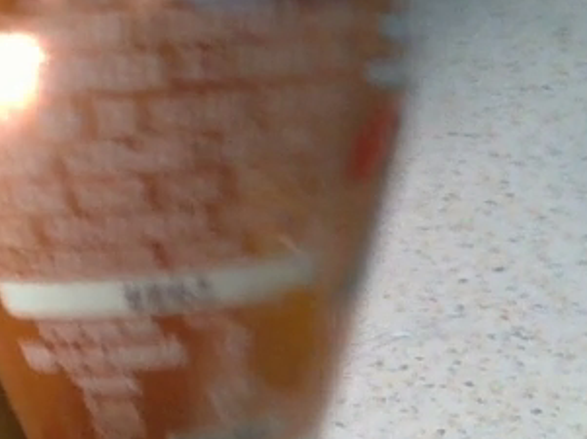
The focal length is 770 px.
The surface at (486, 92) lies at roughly 18.2 inches from the camera.
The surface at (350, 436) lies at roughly 15.2 inches from the camera.
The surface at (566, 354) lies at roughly 13.8 inches from the camera.
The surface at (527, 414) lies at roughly 13.6 inches from the camera.
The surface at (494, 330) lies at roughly 14.8 inches from the camera.
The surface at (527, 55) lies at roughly 18.2 inches from the camera.
